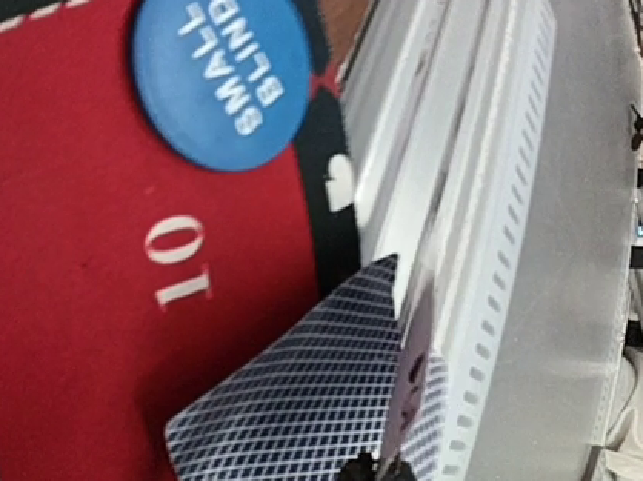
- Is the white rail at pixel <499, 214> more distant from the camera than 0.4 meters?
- no
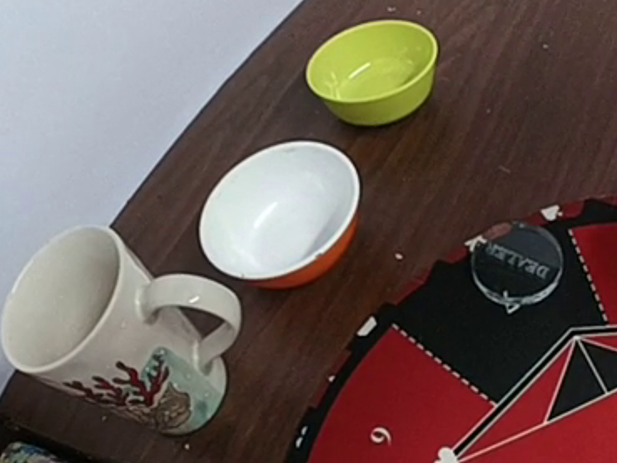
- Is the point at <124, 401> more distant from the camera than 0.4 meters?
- no
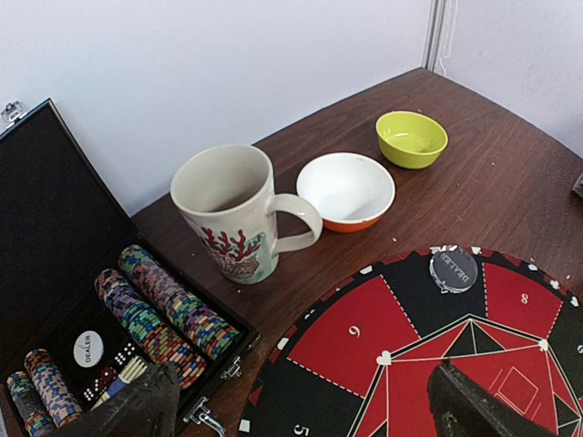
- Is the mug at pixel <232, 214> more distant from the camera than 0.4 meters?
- no
